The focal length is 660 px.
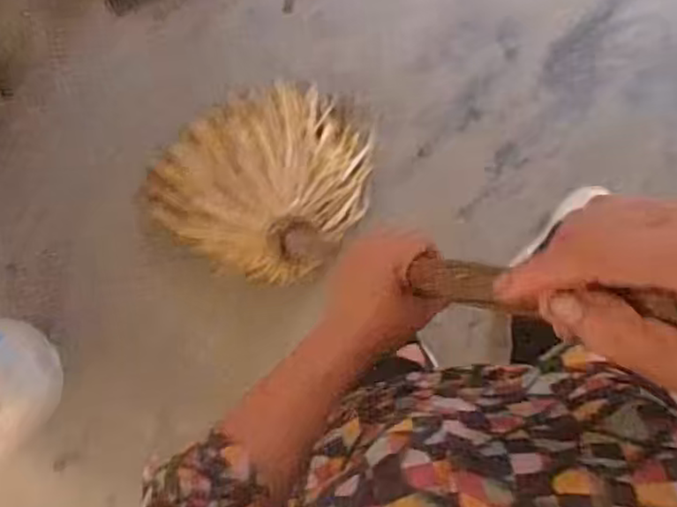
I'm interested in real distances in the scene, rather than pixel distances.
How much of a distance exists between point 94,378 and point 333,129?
2.424ft

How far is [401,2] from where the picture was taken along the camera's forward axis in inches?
50.40

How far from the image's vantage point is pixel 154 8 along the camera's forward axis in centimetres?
132.5

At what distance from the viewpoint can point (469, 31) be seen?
1266 mm

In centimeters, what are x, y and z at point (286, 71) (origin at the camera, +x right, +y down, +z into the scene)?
(-10.6, -36.8, 132.6)

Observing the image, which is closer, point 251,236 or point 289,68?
point 251,236

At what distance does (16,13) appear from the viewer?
1296 millimetres

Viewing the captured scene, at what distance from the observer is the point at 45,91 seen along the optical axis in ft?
4.415

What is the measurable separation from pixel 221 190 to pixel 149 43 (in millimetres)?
368

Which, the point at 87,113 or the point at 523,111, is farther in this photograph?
the point at 87,113

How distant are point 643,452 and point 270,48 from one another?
1.203m

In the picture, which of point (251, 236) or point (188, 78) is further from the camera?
point (188, 78)

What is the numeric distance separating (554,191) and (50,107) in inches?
40.27

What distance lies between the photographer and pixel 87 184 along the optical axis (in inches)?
55.31

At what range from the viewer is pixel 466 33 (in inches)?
49.88

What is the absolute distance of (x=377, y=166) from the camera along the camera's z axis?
1277 mm

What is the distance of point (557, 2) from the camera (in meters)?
1.299

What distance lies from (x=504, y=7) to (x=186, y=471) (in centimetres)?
117.0

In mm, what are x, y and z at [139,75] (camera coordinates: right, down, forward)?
(-412, -370, 1355)

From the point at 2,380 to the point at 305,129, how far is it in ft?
2.414

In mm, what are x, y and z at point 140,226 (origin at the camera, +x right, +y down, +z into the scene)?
(-429, -60, 1427)
